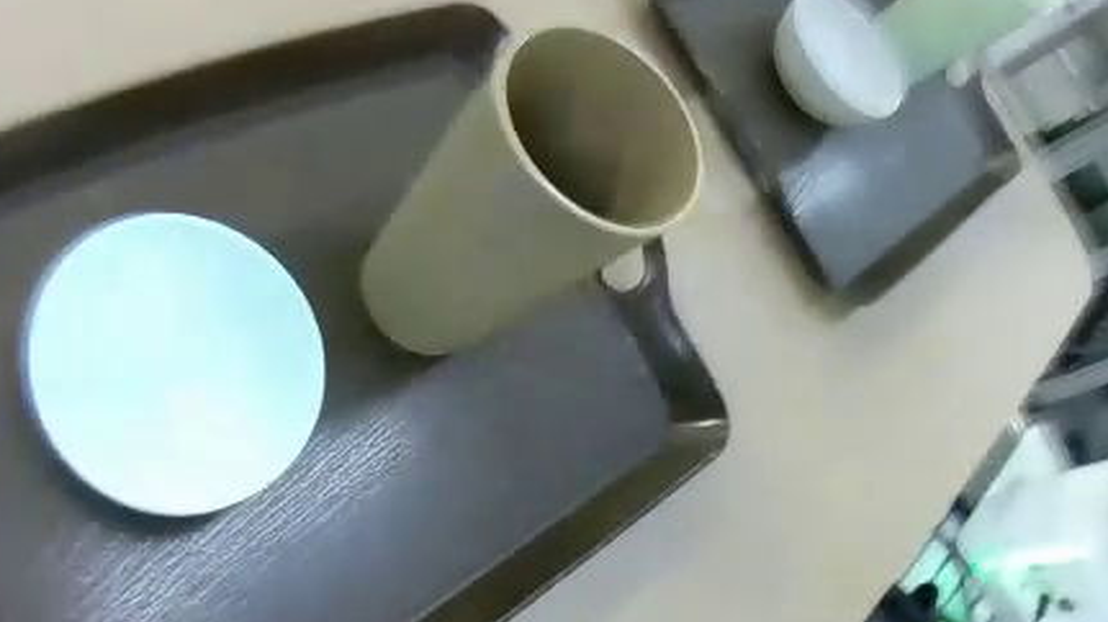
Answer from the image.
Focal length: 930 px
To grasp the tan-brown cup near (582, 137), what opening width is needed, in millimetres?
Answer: About 74 mm, judging by the image.
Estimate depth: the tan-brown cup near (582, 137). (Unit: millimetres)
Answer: 379 mm.
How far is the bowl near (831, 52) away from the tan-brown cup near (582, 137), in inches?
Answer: 14.7 in
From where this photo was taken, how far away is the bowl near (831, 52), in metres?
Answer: The bowl near (831, 52) sits about 0.682 m away.
